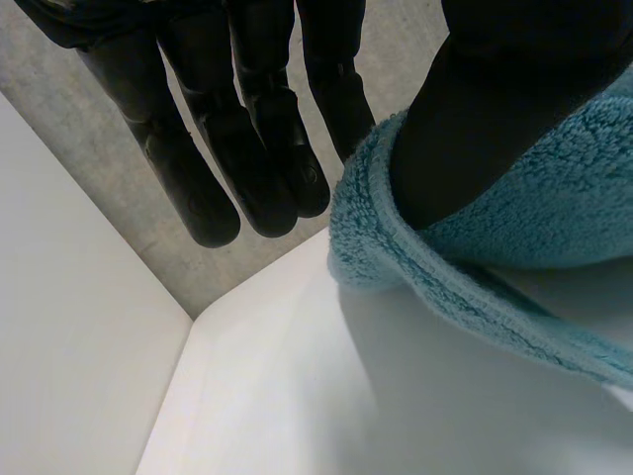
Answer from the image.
The z-distance from the camera to the point at x=146, y=286 is 575 millimetres.
The z-distance from the camera to the point at x=330, y=314 is 380 millimetres.
Checking the point at x=80, y=374 against the point at x=179, y=223, the farther from the camera turns out to be the point at x=179, y=223.
From the viewpoint of this photo, the point at x=418, y=86 is 611 millimetres away.
The point at x=61, y=217 lies at roughly 488 millimetres from the camera.
The distance from the point at x=330, y=314 to the point at x=146, y=286 is 330 millimetres.
